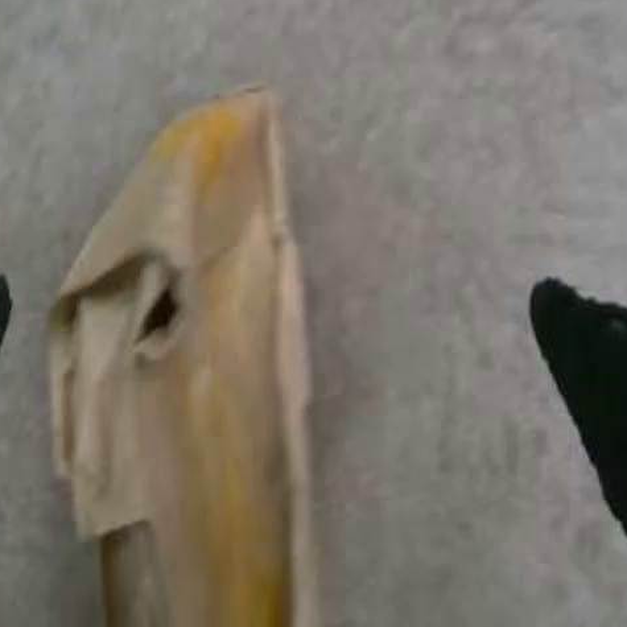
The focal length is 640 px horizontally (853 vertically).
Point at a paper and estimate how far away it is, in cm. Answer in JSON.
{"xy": [207, 378], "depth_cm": 15.9}
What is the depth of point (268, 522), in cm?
16.0
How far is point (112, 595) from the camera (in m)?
0.180
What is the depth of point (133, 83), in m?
0.218
